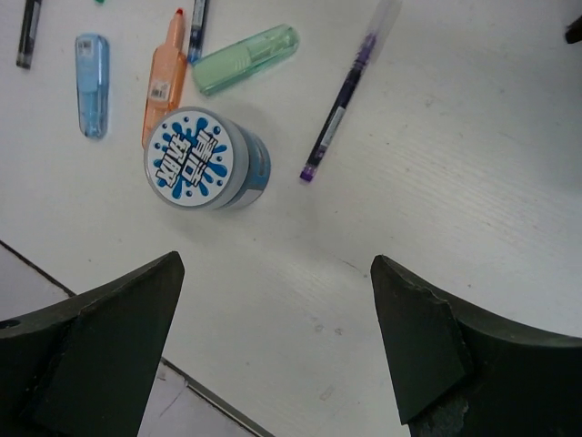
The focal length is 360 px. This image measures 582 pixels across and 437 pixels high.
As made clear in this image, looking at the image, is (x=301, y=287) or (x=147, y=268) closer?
(x=147, y=268)

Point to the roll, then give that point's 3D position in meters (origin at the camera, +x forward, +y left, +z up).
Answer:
[205,160], at (0.217, 0.052, 0.038)

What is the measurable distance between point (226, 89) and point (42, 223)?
218 mm

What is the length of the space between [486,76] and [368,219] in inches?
4.96

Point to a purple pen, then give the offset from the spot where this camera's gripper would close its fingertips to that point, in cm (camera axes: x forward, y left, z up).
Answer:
[350,86], offset (10.7, -4.9, 11.5)

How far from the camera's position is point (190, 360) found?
1.007 ft

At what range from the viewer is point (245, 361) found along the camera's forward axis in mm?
296

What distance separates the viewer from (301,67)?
0.881 ft

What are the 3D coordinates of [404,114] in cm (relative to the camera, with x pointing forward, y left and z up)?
(25.5, -8.1, 7.9)

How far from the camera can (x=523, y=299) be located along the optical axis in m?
0.245

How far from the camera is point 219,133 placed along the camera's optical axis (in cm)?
21.3

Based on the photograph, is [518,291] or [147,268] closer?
[147,268]

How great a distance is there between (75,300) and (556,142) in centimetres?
28.3

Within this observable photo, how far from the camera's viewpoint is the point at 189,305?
0.303 metres

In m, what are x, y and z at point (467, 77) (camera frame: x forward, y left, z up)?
(0.244, -0.122, 0.101)

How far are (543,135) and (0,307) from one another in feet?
1.619

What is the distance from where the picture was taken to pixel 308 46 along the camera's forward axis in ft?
0.873

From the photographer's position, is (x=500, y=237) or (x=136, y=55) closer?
(x=500, y=237)

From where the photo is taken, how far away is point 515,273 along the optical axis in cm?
24.5
